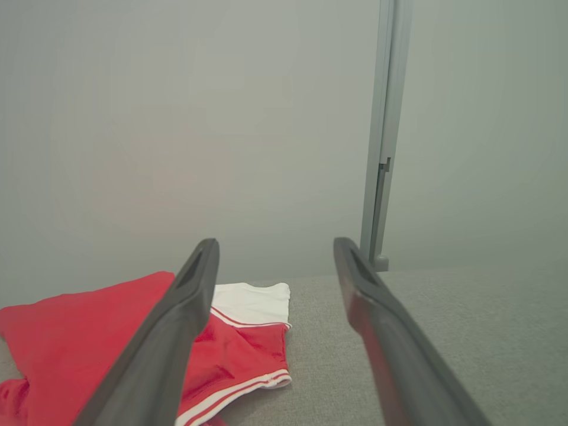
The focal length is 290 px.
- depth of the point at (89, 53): 537 mm.
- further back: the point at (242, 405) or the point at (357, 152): The point at (357, 152).
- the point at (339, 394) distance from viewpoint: 240 mm.
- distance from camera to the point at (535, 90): 683 mm.
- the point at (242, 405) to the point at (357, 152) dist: 569 mm.
